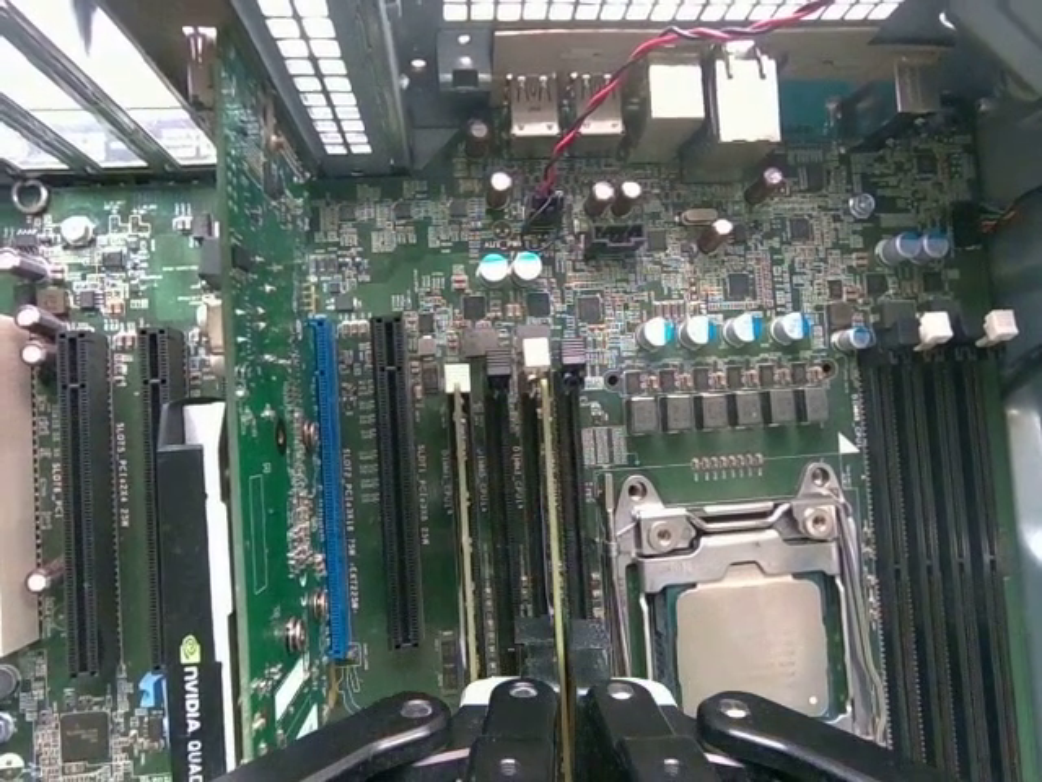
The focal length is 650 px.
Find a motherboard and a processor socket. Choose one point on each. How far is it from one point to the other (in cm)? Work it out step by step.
Motherboard: at (652, 263), depth ≈ 19.1 cm
Processor socket: at (741, 611), depth ≈ 18.1 cm
Gap across the image ≈ 10.3 cm
Depth gap = 19.1 - 18.1 = 1.0 cm
Total distance = √(gap across the image² + depth gap²) = √(10.3² + 1.0²) = 10.3 cm
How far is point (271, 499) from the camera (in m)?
0.125
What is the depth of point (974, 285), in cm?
20.1
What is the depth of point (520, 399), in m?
0.183
